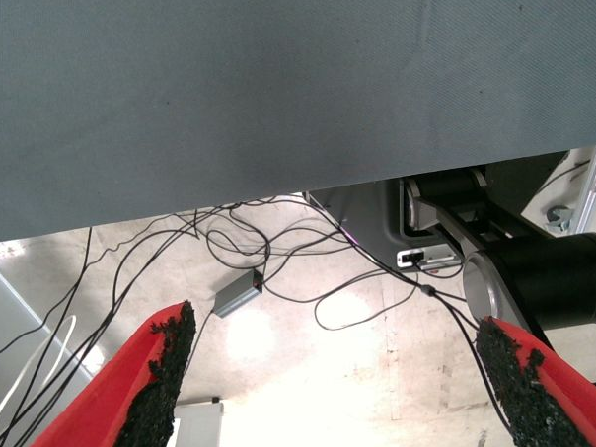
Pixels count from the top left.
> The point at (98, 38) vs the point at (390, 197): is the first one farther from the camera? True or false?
False
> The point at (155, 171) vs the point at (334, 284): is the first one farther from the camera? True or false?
False
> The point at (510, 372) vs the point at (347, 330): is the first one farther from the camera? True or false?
False
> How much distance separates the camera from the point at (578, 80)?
About 19.6 centimetres
